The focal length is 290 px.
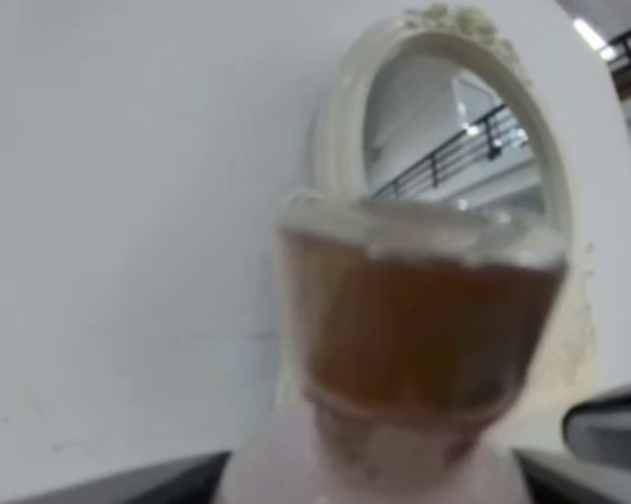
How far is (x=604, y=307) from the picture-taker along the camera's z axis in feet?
1.492

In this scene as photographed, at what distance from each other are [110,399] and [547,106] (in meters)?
0.899

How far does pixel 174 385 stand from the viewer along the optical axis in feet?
1.032

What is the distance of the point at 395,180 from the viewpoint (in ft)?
1.258

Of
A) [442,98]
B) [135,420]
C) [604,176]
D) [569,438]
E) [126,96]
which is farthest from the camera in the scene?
[604,176]

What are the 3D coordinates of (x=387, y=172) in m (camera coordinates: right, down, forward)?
(0.092, -0.106, 0.381)

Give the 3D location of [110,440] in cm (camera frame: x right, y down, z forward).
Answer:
(-26.0, 21.3, 28.3)

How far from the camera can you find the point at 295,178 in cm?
38.5

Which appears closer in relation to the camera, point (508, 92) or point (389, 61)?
point (389, 61)

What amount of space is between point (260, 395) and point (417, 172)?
1.186ft

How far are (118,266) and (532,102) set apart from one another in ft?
2.425

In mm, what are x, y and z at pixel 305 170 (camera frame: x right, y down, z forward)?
(-14, -106, 389)

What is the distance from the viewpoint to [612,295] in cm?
47.0

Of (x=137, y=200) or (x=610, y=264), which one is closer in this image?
(x=137, y=200)

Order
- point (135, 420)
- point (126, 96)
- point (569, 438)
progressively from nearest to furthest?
point (569, 438) < point (135, 420) < point (126, 96)

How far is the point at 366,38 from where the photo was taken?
1.247ft

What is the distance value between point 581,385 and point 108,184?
0.861 metres

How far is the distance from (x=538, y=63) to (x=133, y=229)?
33.21 inches

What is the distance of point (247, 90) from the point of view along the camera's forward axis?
1.283 ft

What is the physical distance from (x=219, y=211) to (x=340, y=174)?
0.491ft

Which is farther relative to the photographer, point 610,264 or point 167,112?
point 610,264

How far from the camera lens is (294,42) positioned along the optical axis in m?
0.418

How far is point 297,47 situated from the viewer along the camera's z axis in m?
0.416
